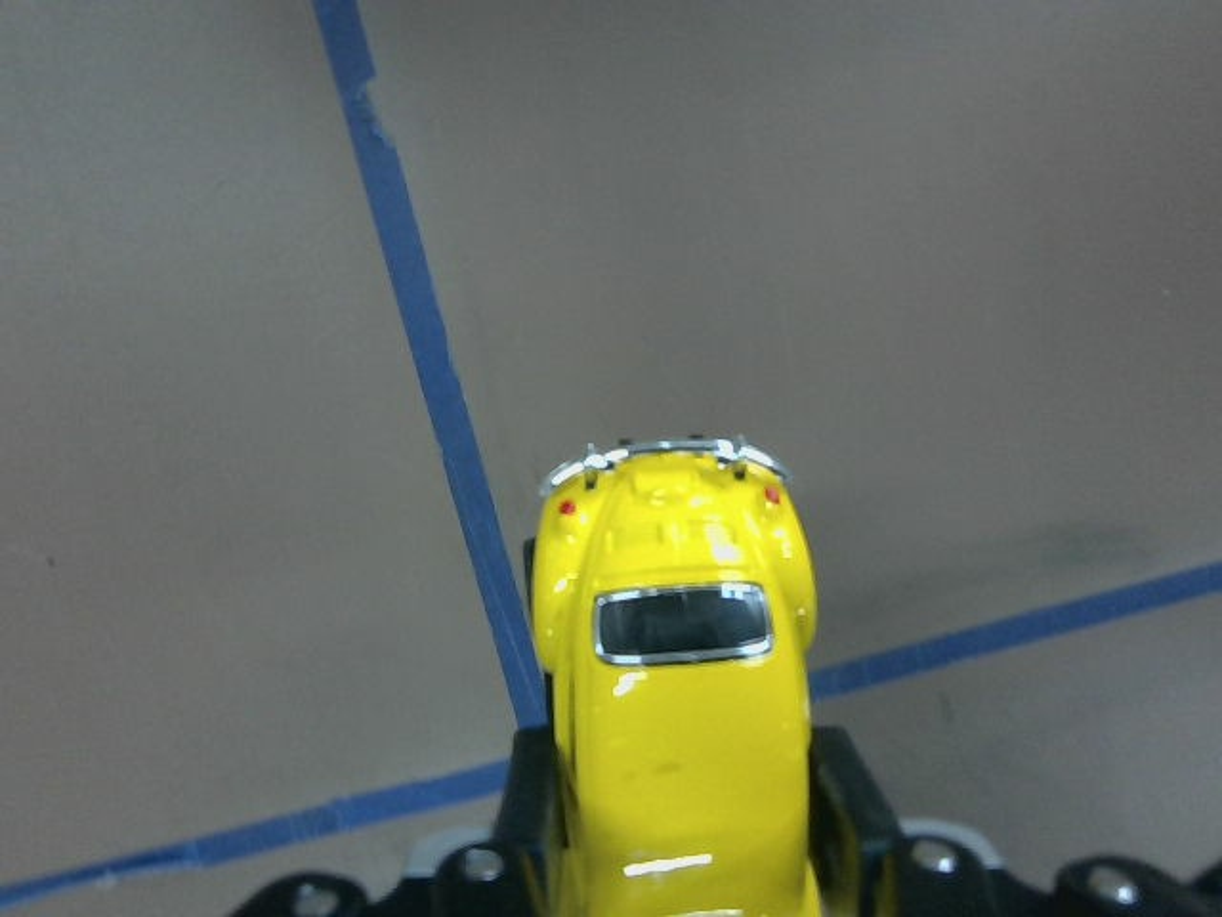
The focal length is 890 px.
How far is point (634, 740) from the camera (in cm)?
13.3
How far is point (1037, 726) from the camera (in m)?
0.28
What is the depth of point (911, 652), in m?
0.26
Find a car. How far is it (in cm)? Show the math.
Pixel: (673, 572)
Endpoints: (549, 678), (805, 676)
Size in the image = √((805 − 549)² + (678 − 676)²) = 256 px
Real size ≈ 4.0 cm
Distance from the camera = focal length × real size / size in the image = 890 × 4.0 / 256 = 13.9 cm
